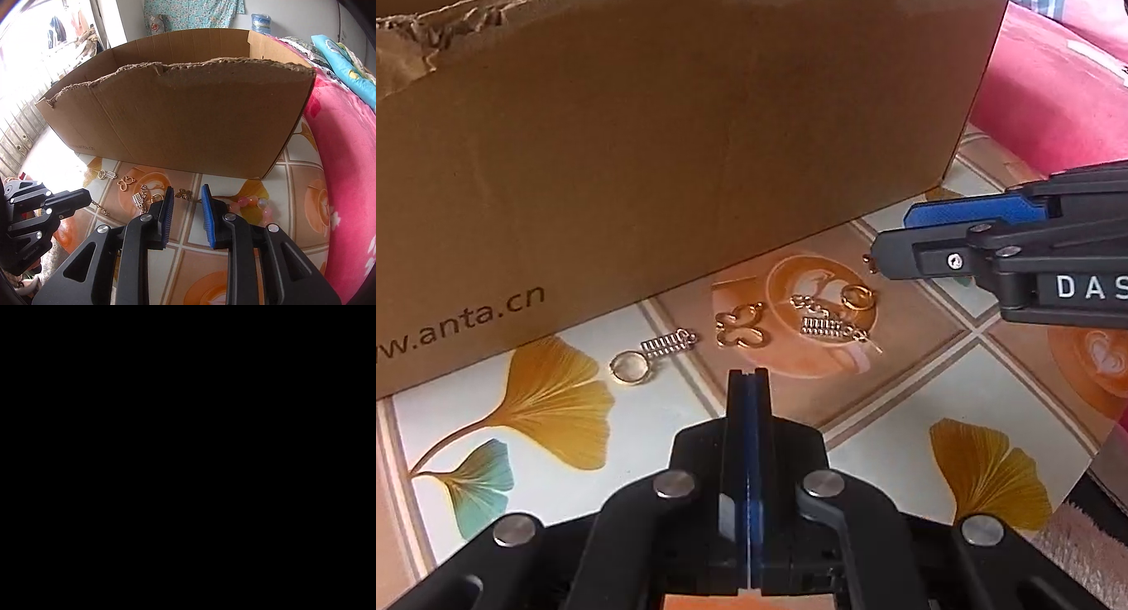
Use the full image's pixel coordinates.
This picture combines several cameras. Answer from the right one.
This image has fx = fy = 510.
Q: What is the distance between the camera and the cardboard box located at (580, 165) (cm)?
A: 11.8 cm.
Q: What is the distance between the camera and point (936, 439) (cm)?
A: 14.7 cm.
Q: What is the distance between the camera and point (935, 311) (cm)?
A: 18.4 cm.
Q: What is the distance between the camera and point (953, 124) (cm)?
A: 21.1 cm.
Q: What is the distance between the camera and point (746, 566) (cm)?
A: 7.0 cm.
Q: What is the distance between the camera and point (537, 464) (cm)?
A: 12.6 cm.
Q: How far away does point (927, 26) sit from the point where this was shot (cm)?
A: 15.3 cm.
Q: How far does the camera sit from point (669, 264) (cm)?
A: 16.5 cm.
